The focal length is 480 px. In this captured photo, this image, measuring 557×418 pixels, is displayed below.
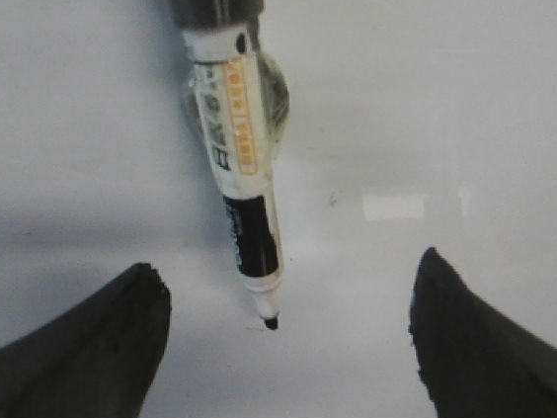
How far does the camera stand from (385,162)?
182mm

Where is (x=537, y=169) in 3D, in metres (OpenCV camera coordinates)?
(0.109, -0.017, 0.201)

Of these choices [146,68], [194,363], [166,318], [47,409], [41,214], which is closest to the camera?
[47,409]

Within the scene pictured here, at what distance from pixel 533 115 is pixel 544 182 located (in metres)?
0.033

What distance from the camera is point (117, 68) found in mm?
144

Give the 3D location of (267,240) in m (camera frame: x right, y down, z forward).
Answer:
(-0.003, 0.010, 0.147)

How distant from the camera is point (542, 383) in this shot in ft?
0.230

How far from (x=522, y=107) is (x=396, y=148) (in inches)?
2.11

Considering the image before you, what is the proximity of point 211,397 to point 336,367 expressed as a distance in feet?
0.200

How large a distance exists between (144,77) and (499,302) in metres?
0.189

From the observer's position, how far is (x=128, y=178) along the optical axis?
6.52 inches

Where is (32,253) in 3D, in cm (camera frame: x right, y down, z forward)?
(-9.0, 1.6, 18.1)

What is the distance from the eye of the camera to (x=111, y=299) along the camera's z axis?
99mm

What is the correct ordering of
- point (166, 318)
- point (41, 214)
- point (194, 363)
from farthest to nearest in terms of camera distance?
point (194, 363) > point (41, 214) > point (166, 318)

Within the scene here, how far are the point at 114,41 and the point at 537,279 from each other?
21.0cm

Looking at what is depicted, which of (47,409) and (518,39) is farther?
(518,39)

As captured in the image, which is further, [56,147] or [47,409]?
[56,147]

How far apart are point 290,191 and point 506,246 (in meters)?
0.109

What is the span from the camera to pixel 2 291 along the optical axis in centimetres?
19.0

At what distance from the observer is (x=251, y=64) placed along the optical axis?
0.383 feet

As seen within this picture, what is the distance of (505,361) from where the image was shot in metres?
0.078

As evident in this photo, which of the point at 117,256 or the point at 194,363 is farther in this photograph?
the point at 194,363

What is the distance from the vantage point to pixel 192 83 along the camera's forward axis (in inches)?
5.65
